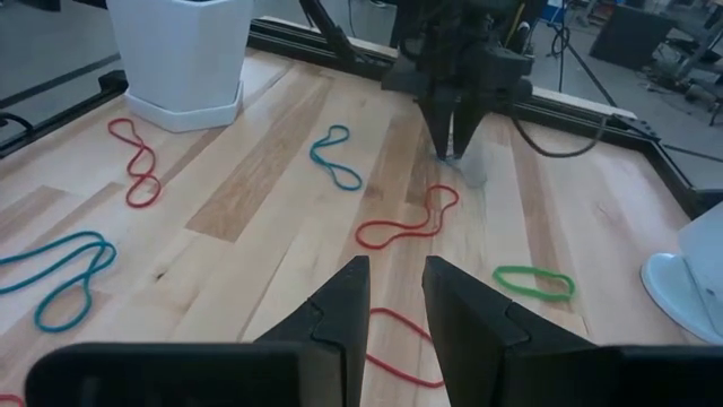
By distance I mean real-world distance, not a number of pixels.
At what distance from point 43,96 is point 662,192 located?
8.323ft

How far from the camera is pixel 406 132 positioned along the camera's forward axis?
0.497 m

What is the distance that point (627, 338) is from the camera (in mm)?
305

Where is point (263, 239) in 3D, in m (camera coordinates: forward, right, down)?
(0.316, -0.085, 0.027)

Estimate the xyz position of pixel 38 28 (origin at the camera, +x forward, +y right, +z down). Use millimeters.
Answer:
(2426, -2156, -1188)

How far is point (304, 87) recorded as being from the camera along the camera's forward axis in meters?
0.546

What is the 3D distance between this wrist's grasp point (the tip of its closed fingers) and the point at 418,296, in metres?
0.201

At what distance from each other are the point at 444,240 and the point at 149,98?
343 mm

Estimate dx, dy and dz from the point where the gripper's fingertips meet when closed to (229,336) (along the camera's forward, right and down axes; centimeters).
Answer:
(13.9, -10.1, 6.9)

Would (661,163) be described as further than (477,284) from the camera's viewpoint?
Yes

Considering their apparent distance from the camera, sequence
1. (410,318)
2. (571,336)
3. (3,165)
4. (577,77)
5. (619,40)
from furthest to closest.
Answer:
(619,40) > (577,77) > (3,165) > (410,318) > (571,336)

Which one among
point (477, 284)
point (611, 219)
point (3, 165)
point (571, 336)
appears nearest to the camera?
point (571, 336)

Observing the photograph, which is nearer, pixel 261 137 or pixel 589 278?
pixel 589 278

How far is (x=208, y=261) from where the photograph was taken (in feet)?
0.948

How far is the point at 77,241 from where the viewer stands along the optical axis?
0.921 feet

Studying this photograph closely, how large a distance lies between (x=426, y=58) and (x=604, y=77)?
4.598m

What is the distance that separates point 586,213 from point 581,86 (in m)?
3.882

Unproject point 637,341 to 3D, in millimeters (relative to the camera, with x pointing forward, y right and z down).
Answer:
(305, 231, 113)

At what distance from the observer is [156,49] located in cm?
34.7

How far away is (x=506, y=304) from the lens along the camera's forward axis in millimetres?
74

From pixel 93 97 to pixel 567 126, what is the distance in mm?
675

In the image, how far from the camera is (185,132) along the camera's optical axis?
41.0cm

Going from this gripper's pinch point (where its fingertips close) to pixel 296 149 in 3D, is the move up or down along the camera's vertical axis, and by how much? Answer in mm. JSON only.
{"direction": "up", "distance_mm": 85}

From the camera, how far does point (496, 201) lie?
0.418 m

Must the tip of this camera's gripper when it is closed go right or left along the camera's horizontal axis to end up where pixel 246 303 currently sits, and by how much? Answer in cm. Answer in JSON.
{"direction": "left", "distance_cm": 9.5}

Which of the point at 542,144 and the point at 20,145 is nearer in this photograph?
the point at 20,145

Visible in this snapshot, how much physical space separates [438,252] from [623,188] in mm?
326
